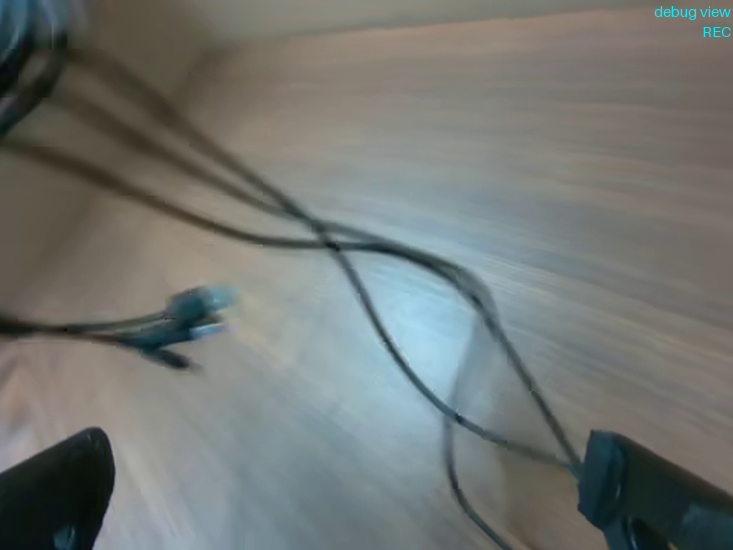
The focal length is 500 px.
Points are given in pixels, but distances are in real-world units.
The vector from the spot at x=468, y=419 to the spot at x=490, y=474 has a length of 1.3 inches.
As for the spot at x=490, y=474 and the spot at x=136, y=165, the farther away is the spot at x=136, y=165.
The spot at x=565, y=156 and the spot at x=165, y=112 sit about 29.4 inches from each other.
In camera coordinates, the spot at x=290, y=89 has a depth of 25.4 inches.
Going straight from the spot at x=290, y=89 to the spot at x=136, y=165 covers 13.3 inches.
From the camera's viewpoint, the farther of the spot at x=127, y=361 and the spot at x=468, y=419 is the spot at x=127, y=361.
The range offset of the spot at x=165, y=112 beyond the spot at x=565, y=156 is 20.4 inches.
